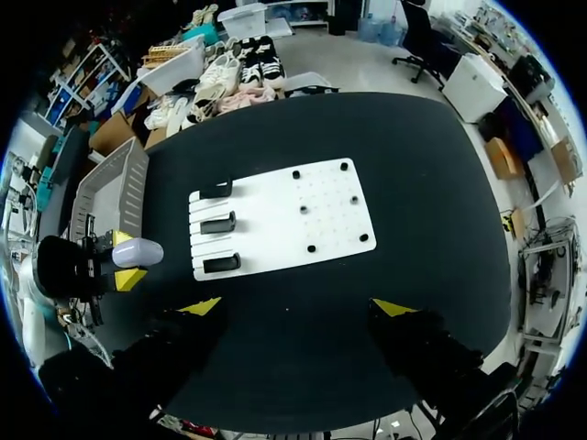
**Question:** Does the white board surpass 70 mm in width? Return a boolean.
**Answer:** true

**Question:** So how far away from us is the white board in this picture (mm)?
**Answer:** 293 mm

